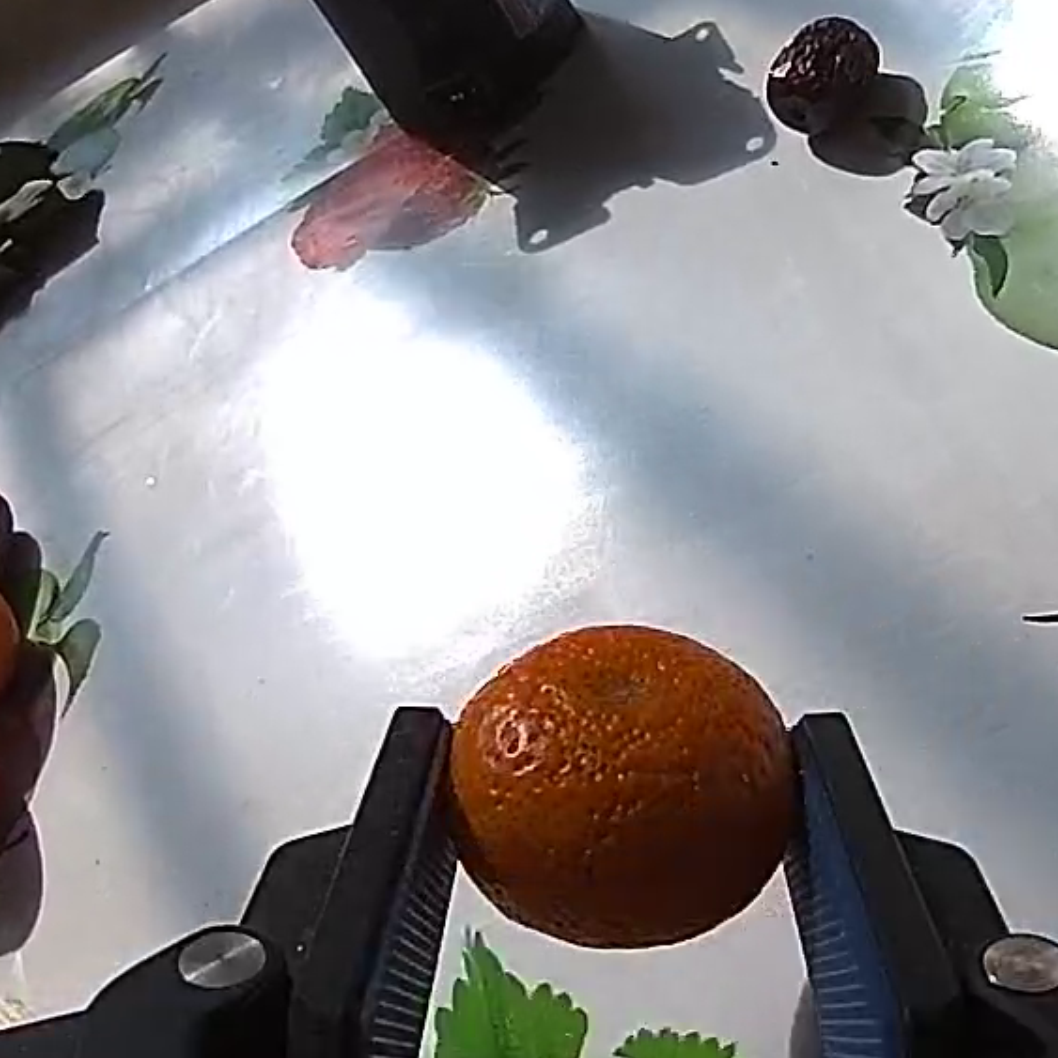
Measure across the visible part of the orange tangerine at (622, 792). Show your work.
Actual size ≈ 3.2 cm
Edge pixels: (606, 624), (638, 949)
Apparent size = sqrt((638 - 606)^2 + (949 - 624)^2) = 327 px
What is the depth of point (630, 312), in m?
0.216
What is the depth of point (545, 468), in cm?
20.0
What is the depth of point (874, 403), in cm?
17.9
